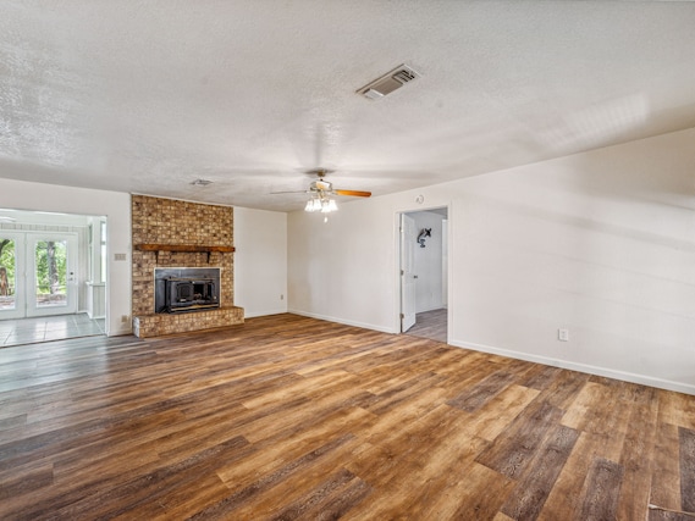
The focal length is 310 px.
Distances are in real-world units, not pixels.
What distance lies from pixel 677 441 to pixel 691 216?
2.02m

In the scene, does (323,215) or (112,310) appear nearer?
(112,310)

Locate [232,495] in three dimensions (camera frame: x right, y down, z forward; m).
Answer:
(-0.62, 1.26, 1.64)

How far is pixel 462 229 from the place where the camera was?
4.55 m

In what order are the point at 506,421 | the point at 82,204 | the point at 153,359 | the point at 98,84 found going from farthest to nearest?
1. the point at 82,204
2. the point at 153,359
3. the point at 506,421
4. the point at 98,84

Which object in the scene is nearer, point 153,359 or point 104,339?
point 153,359

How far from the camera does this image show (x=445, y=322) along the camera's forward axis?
249 inches

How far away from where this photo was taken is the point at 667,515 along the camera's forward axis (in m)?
1.63

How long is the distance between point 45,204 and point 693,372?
8.04 m

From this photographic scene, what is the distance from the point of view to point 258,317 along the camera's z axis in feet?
22.4

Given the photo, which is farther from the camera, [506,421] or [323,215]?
[323,215]

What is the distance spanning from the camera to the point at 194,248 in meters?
5.82

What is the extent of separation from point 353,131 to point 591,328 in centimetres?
330

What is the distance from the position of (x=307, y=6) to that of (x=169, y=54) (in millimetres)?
845

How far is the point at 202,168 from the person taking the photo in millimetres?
3842

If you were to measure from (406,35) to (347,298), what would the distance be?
495cm

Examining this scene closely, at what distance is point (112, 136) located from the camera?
275 cm

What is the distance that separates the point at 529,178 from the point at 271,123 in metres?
3.15

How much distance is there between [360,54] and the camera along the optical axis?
1.74m

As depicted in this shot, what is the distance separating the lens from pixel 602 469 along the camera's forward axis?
1.97 metres

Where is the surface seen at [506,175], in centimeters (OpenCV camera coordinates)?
(202, -110, 412)

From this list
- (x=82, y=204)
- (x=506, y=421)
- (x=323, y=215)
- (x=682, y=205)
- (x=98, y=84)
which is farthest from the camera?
(x=323, y=215)

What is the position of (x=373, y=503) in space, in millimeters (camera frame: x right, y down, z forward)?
(127, 1256, 1624)
